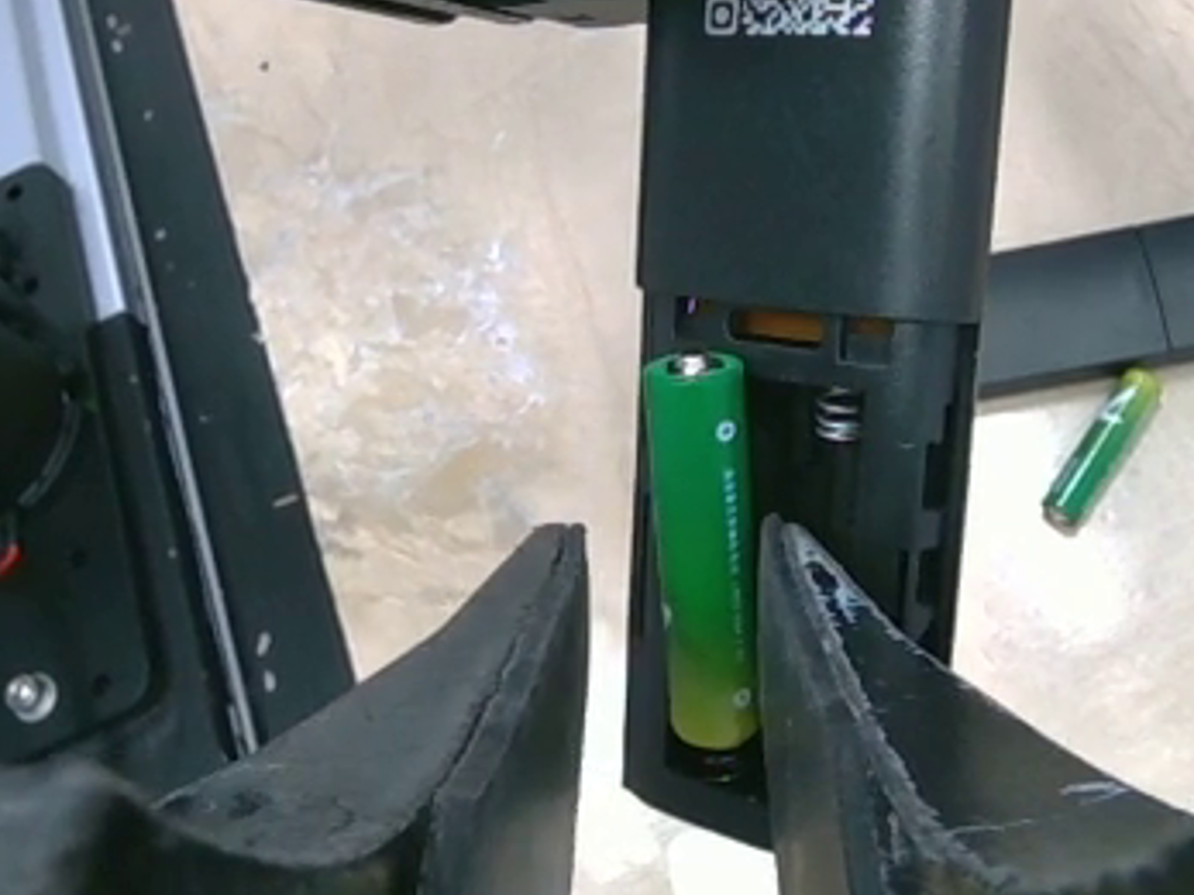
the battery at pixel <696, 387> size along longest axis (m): 0.043
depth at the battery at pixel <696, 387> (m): 0.134
